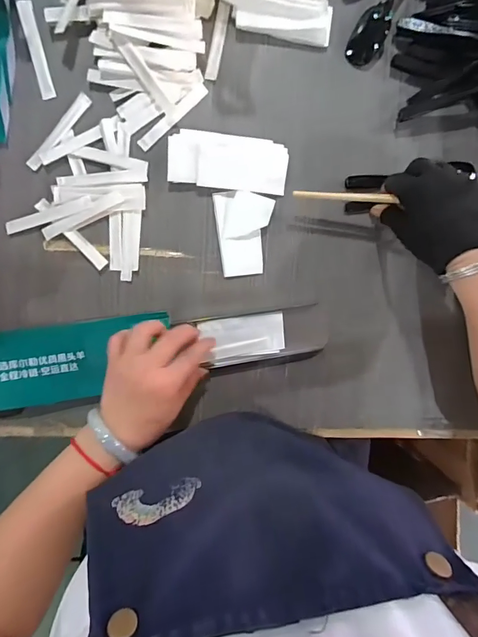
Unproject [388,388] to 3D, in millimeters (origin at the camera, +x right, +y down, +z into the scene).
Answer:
(179, 84, 483)

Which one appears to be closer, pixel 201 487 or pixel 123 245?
pixel 201 487

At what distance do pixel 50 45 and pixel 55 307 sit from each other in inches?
10.39

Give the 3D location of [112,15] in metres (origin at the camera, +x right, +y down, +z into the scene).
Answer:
(-0.120, -0.287, 0.382)

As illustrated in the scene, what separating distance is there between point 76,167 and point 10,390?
0.241 metres

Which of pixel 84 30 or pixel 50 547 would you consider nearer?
pixel 50 547

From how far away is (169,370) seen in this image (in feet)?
1.229

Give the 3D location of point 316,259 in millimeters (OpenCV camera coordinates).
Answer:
(89, -68, 462)

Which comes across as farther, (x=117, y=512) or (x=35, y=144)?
(x=35, y=144)

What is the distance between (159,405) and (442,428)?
345 mm

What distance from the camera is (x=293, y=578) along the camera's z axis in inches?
9.05

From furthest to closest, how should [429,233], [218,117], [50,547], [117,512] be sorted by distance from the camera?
[218,117], [429,233], [50,547], [117,512]

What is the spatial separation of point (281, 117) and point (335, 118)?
0.059m

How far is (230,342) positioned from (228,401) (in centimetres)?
7.0

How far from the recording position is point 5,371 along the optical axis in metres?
0.418

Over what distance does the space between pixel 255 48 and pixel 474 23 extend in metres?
0.230

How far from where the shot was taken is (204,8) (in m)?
0.406

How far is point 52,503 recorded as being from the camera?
1.162ft

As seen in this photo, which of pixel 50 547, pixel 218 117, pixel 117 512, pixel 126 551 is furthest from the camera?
pixel 218 117

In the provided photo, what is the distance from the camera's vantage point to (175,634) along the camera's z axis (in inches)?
8.24

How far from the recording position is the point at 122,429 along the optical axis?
14.30 inches

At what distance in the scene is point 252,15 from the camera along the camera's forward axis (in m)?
0.411

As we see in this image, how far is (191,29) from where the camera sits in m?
0.401
